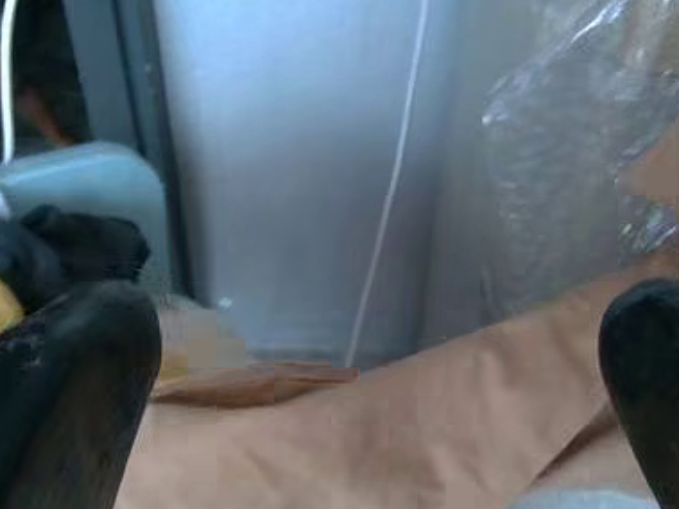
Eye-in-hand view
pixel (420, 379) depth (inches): 9
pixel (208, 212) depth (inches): 37
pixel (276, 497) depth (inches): 9
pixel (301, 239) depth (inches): 38
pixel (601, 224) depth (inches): 12
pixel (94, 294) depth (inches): 4
